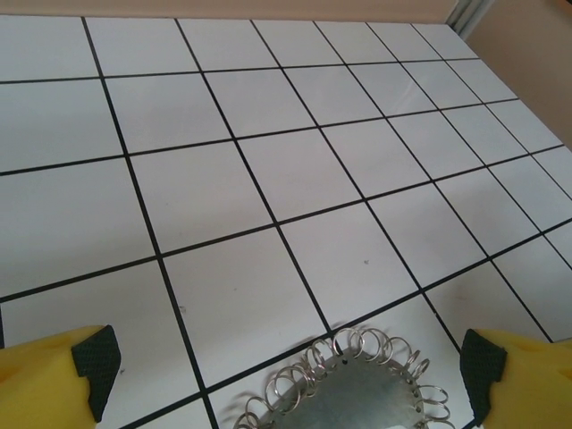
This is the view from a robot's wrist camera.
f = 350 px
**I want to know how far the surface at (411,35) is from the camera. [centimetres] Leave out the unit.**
57.6

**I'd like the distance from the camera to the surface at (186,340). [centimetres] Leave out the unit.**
23.7

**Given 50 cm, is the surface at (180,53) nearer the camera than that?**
yes

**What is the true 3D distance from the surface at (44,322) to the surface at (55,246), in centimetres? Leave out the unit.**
5.3

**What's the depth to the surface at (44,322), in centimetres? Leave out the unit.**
21.9

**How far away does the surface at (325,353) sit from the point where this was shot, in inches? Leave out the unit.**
10.1

